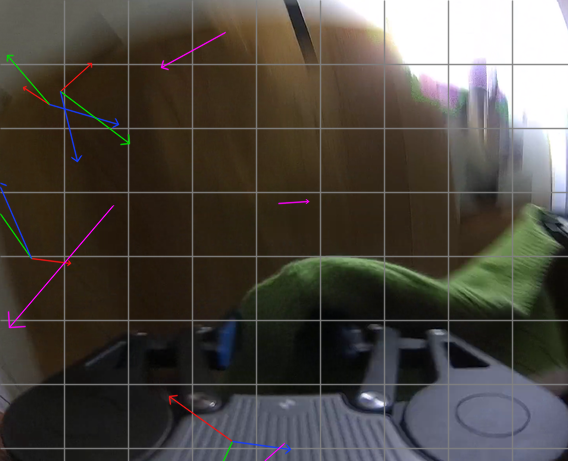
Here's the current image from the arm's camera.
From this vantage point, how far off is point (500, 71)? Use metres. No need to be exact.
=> 0.37
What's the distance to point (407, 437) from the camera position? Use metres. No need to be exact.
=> 0.04
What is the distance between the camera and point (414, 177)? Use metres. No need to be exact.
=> 0.39
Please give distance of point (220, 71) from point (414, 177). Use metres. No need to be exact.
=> 0.31
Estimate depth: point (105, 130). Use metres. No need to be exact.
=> 0.33
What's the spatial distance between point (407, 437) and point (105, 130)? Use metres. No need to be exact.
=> 0.44
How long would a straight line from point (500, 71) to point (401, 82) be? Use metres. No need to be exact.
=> 0.24
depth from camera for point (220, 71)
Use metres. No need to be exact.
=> 0.34
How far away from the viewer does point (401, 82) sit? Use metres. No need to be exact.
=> 0.37
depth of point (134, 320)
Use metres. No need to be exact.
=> 0.38
